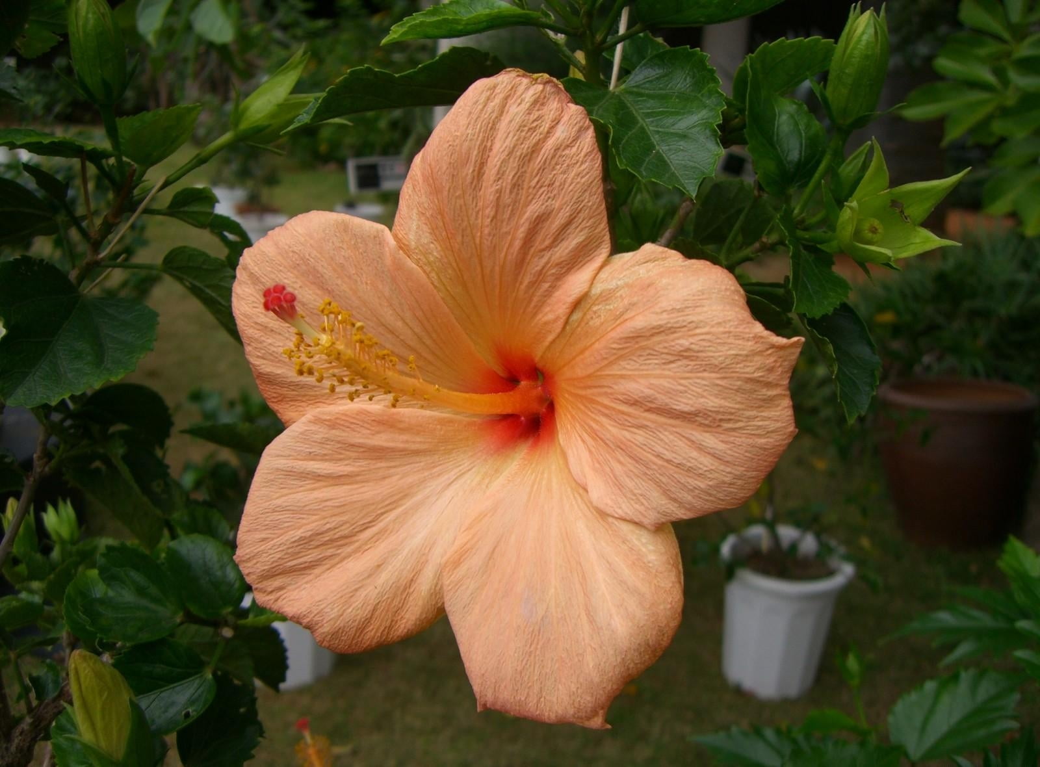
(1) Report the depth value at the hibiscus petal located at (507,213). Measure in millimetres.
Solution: 313 millimetres.
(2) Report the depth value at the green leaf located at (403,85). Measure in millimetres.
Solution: 344 millimetres.
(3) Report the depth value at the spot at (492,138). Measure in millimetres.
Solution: 308 millimetres.
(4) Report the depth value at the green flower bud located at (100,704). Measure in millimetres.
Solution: 322 millimetres.
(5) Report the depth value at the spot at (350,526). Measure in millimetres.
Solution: 322 millimetres.
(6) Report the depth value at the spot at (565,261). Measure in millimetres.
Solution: 312 millimetres.
